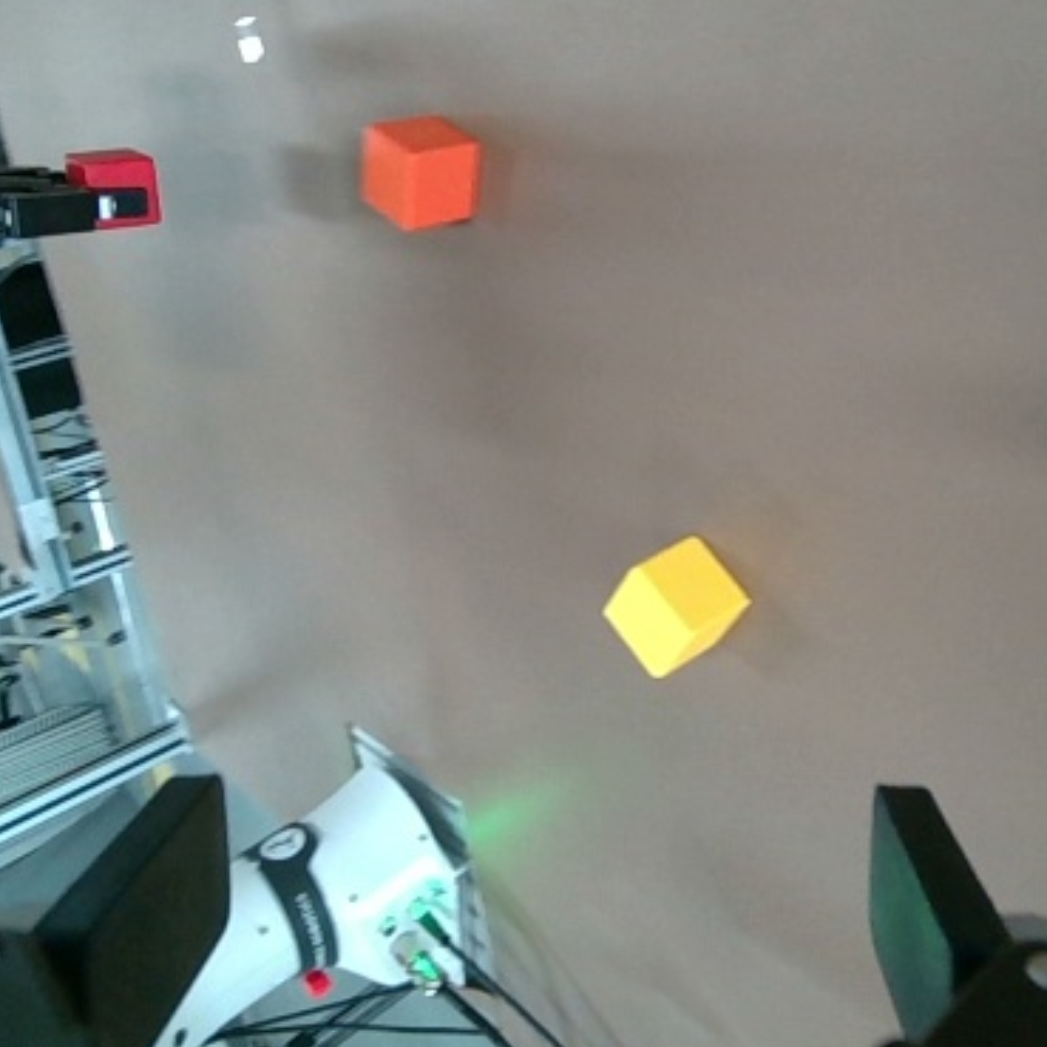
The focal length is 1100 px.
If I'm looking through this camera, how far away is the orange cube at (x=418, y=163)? It's 0.635 m away.
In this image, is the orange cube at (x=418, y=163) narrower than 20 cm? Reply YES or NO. YES.
